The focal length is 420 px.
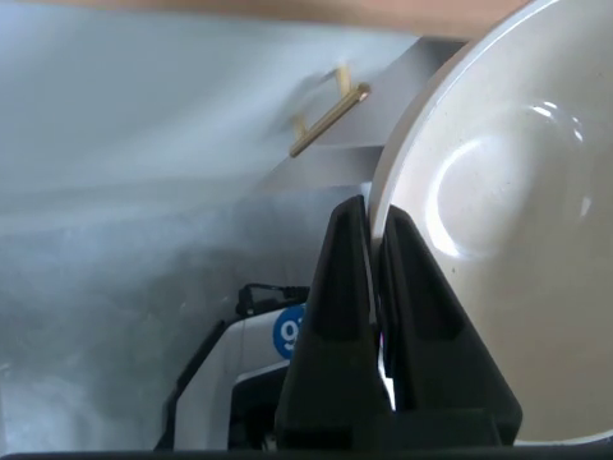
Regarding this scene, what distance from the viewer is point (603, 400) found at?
0.455 ft

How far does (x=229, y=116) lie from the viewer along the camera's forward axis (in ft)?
1.174

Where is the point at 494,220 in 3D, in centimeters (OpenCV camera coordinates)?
(7.2, -0.4, 15.4)

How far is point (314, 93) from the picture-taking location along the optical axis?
1.109ft

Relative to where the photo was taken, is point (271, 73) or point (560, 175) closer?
point (560, 175)

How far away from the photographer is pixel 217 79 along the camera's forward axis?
0.934 ft

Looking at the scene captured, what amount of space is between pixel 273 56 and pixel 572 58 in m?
0.185

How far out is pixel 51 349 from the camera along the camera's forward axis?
0.736 meters

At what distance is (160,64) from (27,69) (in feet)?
0.213

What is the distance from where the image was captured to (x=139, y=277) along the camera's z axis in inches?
31.29

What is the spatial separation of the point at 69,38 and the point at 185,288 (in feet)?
2.200

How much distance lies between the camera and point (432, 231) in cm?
15.1

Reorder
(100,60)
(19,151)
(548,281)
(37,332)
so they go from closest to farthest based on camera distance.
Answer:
(548,281) → (100,60) → (19,151) → (37,332)

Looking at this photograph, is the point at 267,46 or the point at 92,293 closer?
the point at 267,46

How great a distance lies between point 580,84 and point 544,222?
52 mm

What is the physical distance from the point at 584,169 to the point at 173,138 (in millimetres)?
332

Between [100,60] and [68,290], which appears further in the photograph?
[68,290]

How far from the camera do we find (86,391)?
763 mm

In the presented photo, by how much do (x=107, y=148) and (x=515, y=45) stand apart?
352 mm

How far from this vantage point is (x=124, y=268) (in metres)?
0.783

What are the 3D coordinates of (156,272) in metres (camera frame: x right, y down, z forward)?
(-0.280, 0.081, 0.809)

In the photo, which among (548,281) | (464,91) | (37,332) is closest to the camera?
(464,91)

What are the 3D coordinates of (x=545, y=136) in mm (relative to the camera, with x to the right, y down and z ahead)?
(86, -34, 144)
